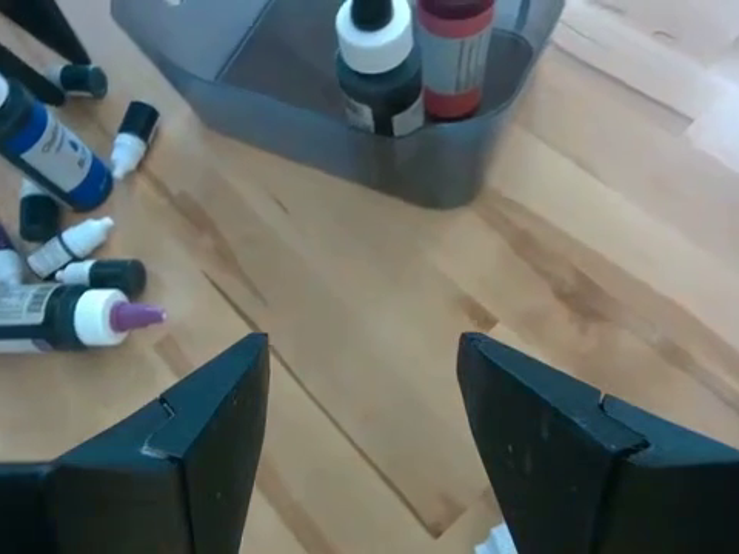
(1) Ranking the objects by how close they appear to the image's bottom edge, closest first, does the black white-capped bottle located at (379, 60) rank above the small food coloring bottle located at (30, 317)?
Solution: no
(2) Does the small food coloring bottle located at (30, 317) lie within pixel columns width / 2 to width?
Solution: no
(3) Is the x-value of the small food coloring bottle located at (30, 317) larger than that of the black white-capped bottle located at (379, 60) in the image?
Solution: no
